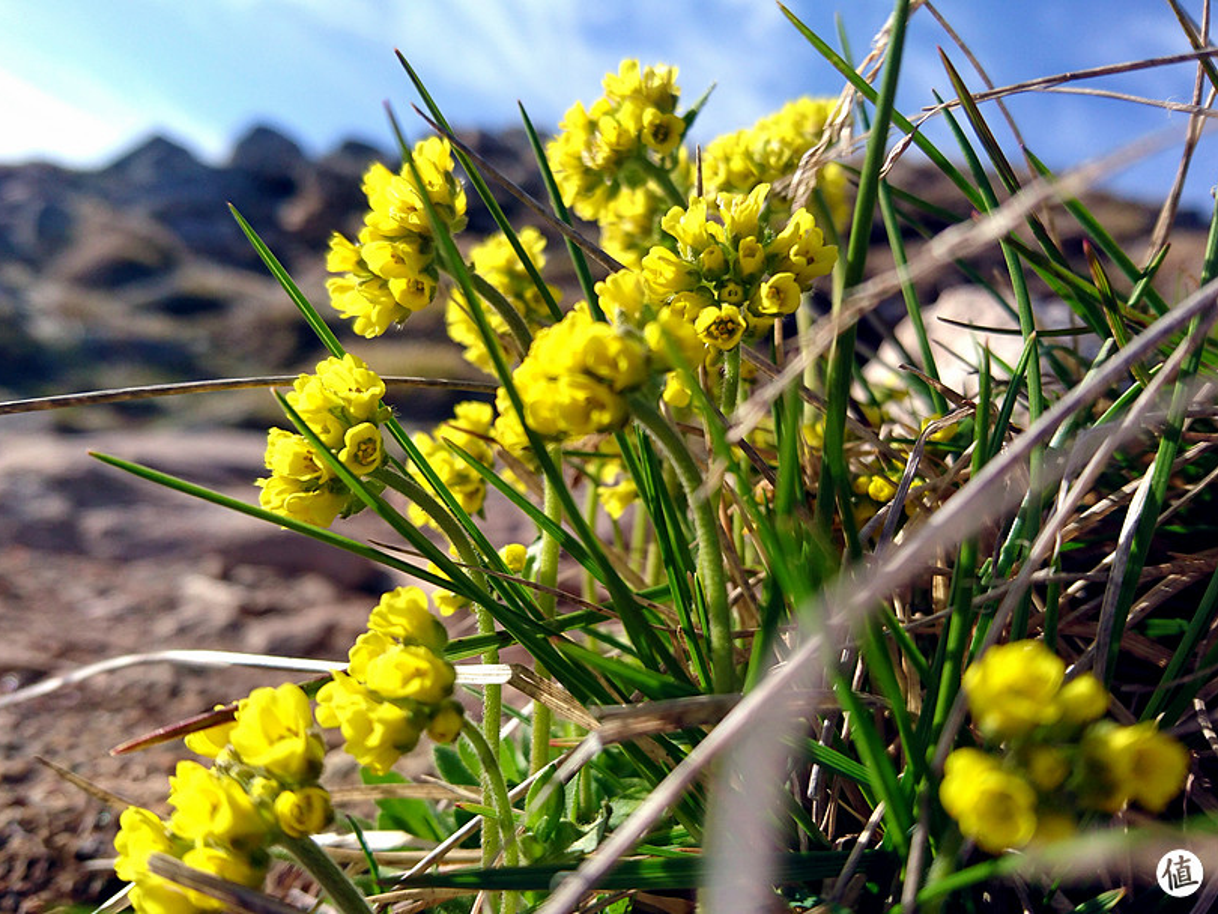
- The flower head at <396, 241> — how long is it?
- around 24 mm
- I'm wondering how far the flower stem at <471, 570> is from the green grass blade at <275, 519>.
- around 20 mm
- narrower than 40 mm, the yellow flower cluster at <1048, 752>?
- yes
- Hey, which is nearer the camera, the fuzzy stem at <548, 611> or the yellow flower cluster at <1048, 752>?
- the yellow flower cluster
